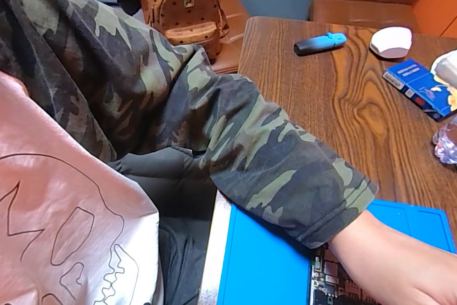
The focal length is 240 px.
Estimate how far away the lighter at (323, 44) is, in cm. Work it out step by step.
Edges: (294, 51), (346, 36)
Physical span ≈ 8.8 cm
Span in pixels = √((346 - 294)² + (51 - 36)²) = 54 px
Distance = focal length × physical span / span in pixels = 240 × 8.8 / 54 = 39.1 cm
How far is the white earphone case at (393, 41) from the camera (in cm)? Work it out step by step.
Edges: (369, 43), (411, 43)
Physical span ≈ 6.7 cm
Span in pixels = 411 - 369 = 42 px
Distance = focal length × physical span / span in pixels = 240 × 6.7 / 42 = 38.3 cm
